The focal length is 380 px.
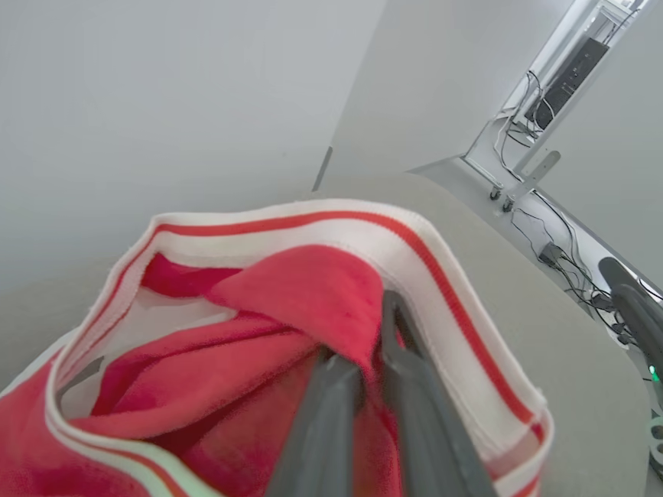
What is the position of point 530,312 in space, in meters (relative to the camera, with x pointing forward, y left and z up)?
(0.466, -0.255, -0.082)

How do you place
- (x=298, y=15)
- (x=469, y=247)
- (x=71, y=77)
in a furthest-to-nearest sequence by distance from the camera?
(x=469, y=247)
(x=298, y=15)
(x=71, y=77)

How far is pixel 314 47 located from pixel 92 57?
0.21 m

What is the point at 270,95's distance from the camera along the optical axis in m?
0.42

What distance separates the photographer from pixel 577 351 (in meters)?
0.45

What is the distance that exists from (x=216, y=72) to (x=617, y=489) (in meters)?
0.56

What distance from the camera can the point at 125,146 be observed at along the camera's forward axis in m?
0.35

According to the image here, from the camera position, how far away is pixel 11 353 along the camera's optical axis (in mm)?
249

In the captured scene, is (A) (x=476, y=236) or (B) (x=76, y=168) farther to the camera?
(A) (x=476, y=236)

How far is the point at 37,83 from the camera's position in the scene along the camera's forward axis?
270 millimetres

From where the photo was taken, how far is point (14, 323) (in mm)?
262

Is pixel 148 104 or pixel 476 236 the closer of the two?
pixel 148 104

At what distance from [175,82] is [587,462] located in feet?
1.72

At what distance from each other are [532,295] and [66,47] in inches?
21.16

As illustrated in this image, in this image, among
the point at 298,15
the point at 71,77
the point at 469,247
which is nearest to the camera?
the point at 71,77

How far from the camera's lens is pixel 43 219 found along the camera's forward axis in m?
0.35

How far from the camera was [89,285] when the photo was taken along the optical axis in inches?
11.64

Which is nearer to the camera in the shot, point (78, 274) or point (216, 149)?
point (78, 274)

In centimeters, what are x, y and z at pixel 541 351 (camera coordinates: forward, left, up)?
(42.6, -24.7, -12.2)

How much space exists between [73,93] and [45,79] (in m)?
0.02

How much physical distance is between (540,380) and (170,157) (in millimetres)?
452

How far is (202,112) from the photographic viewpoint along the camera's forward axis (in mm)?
376

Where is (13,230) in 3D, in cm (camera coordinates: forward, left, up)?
(34.2, 26.7, 1.5)
